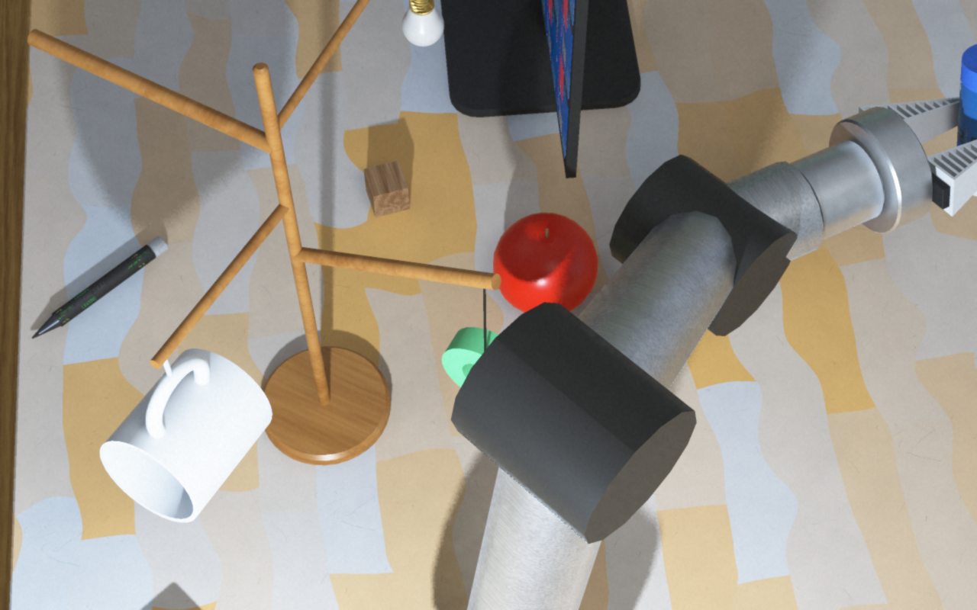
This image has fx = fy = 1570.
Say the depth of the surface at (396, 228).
Approximately 4.3 ft
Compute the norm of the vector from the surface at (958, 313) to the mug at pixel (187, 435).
Approximately 2.1 ft
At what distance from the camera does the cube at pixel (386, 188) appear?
Approximately 4.3 ft
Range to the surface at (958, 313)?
Approximately 4.2 ft
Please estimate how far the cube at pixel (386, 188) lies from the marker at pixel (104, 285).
Approximately 0.8 ft
